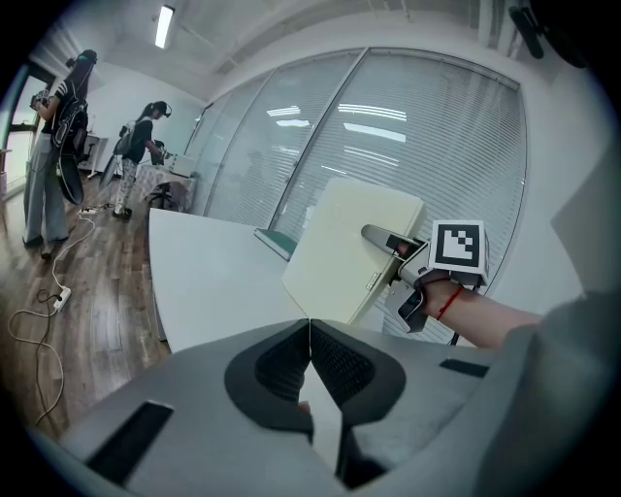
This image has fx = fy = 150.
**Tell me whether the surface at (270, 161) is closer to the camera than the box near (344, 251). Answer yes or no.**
no

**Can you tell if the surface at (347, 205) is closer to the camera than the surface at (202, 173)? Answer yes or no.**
yes

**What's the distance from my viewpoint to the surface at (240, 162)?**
Approximately 109.0 cm.

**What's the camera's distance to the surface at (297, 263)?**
Somewhere near 38.0 cm.

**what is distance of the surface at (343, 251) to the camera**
That's 29.0 cm.

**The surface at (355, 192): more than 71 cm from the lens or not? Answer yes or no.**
no

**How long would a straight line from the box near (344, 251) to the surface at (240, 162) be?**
I'd say 129.2 cm.

